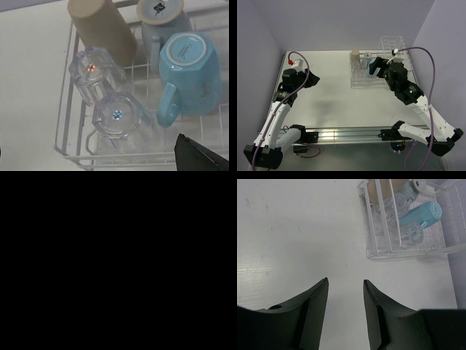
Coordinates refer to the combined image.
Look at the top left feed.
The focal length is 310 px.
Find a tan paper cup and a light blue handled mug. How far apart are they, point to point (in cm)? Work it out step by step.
Tan paper cup: pixel (101, 23), depth ≈ 43.8 cm
Light blue handled mug: pixel (193, 72), depth ≈ 35.7 cm
Offset in the image plane ≈ 13.1 cm
Depth offset = 43.8 - 35.7 = 8.1 cm
Total distance = √(offset in the image plane² + depth offset²) = √(13.1² + 8.1²) = 15.4 cm
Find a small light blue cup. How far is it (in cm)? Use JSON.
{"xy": [163, 17], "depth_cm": 42.6}
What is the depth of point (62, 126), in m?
0.567
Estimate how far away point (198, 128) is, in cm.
48.4
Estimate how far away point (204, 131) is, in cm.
47.8
